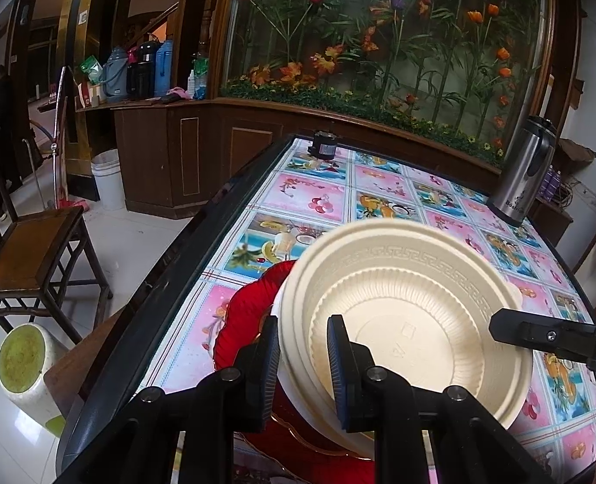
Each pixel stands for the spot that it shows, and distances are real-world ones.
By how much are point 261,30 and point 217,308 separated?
4.761 feet

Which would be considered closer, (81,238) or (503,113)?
(81,238)

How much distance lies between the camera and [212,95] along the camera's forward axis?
123.8cm

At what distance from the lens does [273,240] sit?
33.6 centimetres

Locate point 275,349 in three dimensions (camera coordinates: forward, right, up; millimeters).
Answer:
(101, -9, -43)

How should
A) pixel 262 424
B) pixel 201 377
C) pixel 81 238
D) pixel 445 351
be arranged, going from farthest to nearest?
pixel 81 238 → pixel 201 377 → pixel 445 351 → pixel 262 424

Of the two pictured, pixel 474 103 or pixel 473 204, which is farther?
pixel 474 103

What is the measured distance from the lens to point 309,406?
0.092 metres

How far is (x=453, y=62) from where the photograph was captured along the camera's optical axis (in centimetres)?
100.8

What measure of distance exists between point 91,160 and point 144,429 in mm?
2077

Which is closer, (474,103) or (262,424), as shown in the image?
(262,424)

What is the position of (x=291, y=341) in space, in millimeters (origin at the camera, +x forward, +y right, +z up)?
(105, -3, -41)

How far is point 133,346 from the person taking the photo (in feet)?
0.605

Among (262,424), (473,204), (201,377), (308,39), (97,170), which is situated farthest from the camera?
(97,170)

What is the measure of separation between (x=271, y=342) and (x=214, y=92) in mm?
1491

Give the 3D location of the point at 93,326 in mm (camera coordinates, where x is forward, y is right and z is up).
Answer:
(851, -885, -347)

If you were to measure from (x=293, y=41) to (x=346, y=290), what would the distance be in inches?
55.65

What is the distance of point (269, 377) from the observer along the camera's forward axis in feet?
0.277

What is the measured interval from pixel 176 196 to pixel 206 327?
1.458m

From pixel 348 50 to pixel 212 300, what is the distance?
1.350 m

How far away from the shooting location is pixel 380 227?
0.538 feet

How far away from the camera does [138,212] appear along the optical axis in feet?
5.072

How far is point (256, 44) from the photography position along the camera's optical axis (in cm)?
112.4
